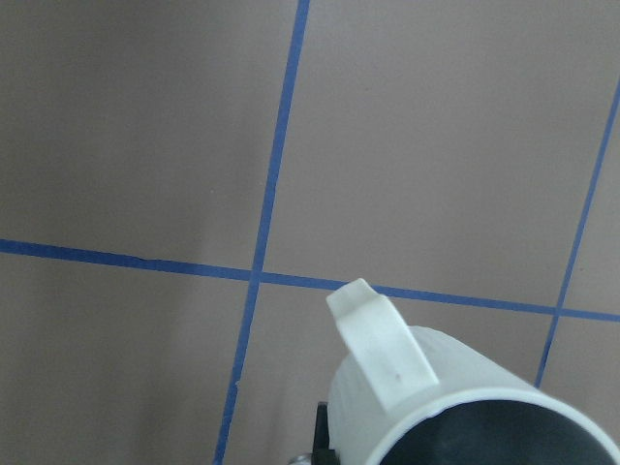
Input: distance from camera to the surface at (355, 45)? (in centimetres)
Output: ~39.9 centimetres.
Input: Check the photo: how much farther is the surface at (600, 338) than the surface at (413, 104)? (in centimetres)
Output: ~16.2 centimetres.
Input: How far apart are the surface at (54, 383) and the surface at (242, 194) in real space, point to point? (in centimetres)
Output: ~21.5 centimetres.
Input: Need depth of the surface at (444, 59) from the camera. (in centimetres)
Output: ~43.3 centimetres.
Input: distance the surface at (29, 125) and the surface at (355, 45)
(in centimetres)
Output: ~26.8 centimetres.
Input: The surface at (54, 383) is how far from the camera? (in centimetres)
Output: ~36.0 centimetres.
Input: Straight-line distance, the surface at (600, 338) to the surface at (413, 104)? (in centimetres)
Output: ~41.8 centimetres.
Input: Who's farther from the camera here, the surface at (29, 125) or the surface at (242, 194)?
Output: The surface at (242, 194).
